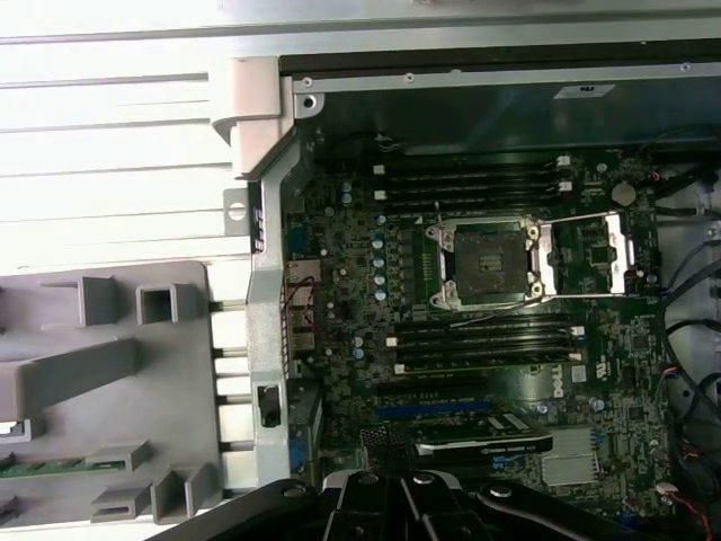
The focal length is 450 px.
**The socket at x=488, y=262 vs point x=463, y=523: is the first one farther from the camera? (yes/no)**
Yes.

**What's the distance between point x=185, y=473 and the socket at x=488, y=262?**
About 30.3 cm, straight-line.

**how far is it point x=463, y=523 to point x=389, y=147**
My estimate is 29.2 cm.

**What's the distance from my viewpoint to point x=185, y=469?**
Its depth is about 36.7 cm.

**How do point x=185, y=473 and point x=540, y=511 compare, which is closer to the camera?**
point x=540, y=511

